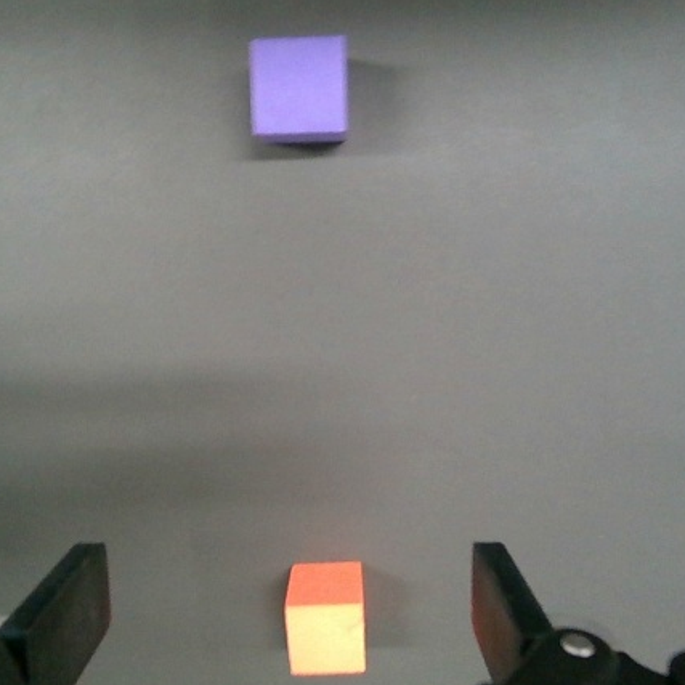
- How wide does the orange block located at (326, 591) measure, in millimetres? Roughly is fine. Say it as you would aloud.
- sixty-one millimetres
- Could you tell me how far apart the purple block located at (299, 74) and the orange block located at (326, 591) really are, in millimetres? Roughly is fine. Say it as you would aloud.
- three hundred ninety-one millimetres
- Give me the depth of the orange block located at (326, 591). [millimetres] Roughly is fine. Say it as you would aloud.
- five hundred four millimetres
